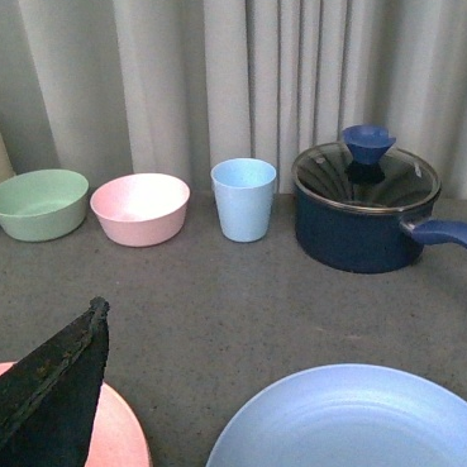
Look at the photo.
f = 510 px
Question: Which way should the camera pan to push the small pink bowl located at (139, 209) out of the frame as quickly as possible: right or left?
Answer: right

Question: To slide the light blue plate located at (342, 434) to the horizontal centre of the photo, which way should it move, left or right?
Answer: left

